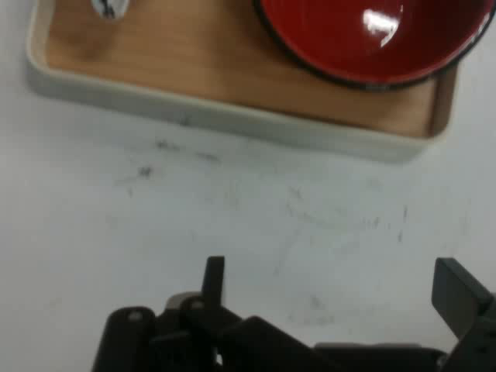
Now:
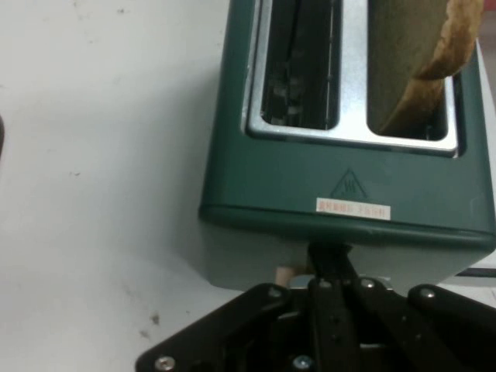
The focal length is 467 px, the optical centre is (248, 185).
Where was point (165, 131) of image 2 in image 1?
out of view
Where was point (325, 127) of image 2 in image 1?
out of view
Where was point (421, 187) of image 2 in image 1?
out of view
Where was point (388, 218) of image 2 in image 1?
out of view
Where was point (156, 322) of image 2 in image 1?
out of view
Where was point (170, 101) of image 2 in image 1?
out of view
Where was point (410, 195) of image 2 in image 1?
out of view
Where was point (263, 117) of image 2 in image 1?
out of view
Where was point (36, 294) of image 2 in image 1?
out of view
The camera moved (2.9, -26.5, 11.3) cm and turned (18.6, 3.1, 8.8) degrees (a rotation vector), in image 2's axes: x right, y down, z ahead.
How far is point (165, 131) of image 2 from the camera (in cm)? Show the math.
Match in image 1: out of view, so can't triangulate
Depth by eye ≈ 39.7 cm
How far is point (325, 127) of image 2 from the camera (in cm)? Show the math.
Match in image 1: out of view, so can't triangulate
Depth by eye ≈ 22.3 cm
